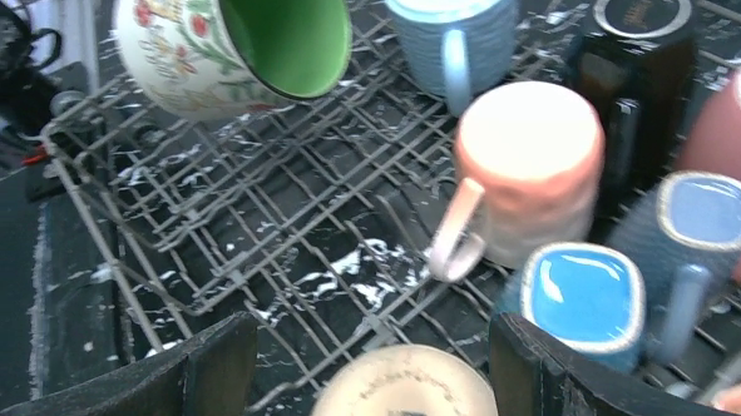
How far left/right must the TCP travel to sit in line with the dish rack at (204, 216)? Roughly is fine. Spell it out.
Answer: left: sixteen centimetres
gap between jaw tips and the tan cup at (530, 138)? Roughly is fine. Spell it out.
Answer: seventeen centimetres
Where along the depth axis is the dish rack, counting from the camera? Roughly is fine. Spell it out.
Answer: forty-three centimetres
